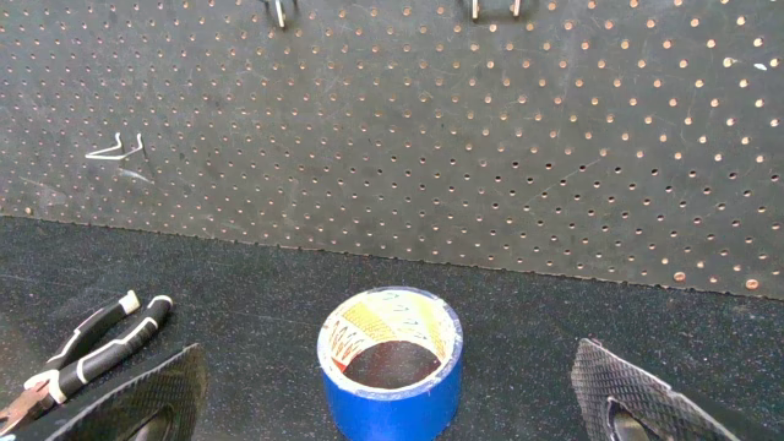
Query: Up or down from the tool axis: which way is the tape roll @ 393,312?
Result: down
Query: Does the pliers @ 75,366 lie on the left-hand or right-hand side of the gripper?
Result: left
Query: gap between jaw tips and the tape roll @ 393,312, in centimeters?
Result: roughly 19.3 cm
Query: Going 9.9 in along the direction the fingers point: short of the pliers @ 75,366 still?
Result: no
